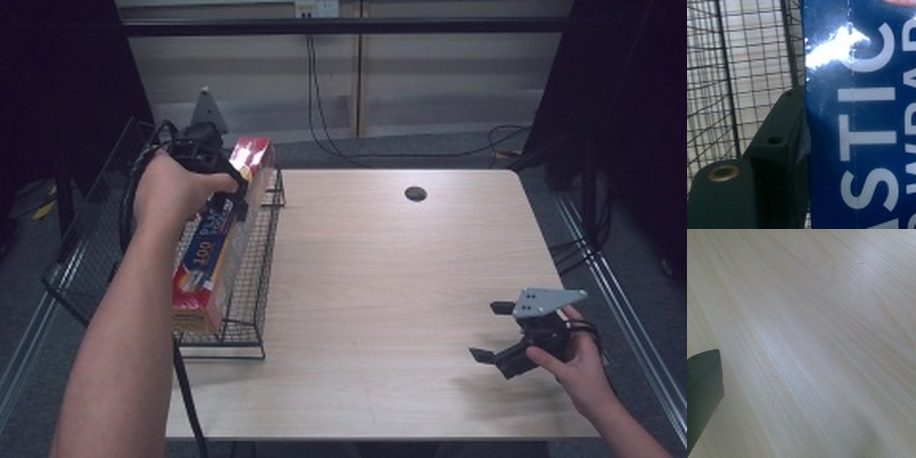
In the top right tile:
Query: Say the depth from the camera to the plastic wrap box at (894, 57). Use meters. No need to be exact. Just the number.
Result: 0.08
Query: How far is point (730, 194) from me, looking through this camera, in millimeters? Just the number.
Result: 65
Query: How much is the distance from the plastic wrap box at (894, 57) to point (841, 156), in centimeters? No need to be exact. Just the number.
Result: 3
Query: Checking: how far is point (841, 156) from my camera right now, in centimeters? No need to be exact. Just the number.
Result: 8
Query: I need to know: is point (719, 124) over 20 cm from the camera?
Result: Yes
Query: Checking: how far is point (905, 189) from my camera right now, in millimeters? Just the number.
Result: 81
